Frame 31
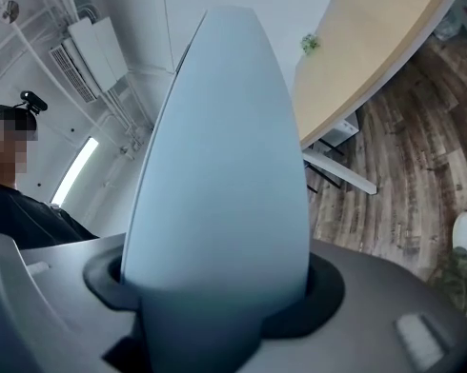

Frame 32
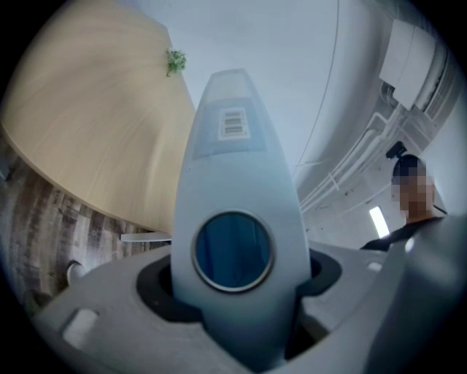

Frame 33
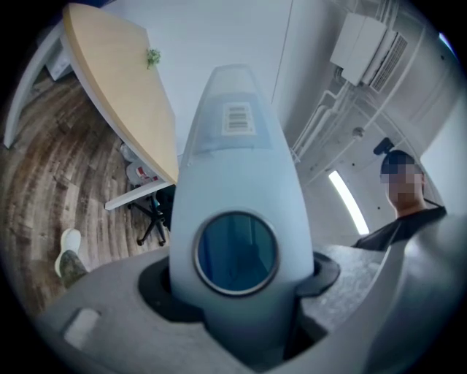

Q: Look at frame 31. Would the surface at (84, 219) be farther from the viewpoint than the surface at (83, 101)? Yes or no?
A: Yes.
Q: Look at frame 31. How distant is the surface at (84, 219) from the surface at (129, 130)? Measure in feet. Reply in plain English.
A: It comes to 7.5 feet.
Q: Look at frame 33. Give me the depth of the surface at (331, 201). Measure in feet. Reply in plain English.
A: About 7.8 feet from the camera.
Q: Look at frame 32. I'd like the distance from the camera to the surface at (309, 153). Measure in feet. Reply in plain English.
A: The depth is 6.1 feet.
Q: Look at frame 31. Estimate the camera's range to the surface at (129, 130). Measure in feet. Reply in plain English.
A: Its depth is about 8.1 feet.
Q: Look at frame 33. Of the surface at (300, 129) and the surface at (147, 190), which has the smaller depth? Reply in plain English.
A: The surface at (147, 190), I think.
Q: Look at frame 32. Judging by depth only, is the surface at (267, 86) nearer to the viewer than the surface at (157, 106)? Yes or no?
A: No.
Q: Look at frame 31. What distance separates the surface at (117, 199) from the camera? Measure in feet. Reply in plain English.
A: Around 8.8 feet.
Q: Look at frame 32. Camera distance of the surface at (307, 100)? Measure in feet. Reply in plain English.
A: The camera is 3.1 feet from the surface at (307, 100).
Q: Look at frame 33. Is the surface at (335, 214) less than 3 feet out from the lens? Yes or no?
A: No.
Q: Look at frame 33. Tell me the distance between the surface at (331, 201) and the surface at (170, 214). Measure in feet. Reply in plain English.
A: About 11.4 feet, straight-line.
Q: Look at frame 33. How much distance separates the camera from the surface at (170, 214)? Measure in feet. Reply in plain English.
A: Its depth is about 3.5 feet.
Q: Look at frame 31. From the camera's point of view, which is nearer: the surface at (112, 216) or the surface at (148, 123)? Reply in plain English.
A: The surface at (112, 216).
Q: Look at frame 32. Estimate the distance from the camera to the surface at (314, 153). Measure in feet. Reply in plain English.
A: Depth: 6.2 feet.
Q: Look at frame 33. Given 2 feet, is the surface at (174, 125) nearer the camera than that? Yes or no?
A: No.
